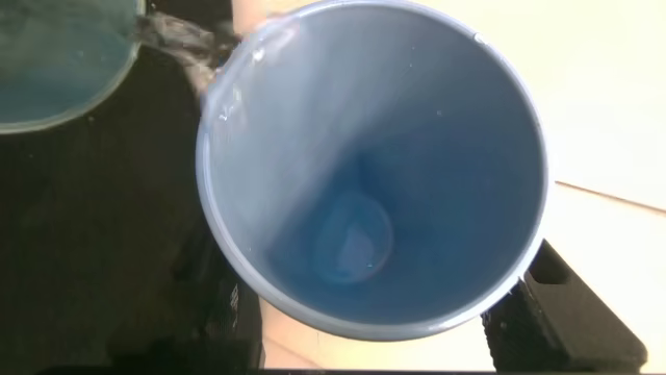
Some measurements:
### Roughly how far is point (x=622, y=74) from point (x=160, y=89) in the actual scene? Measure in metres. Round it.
About 0.33 m.

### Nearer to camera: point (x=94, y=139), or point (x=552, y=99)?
Point (x=94, y=139), by the look of it.

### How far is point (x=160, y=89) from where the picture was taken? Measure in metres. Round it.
Its depth is about 0.23 m.

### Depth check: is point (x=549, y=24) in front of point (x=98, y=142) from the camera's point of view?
no

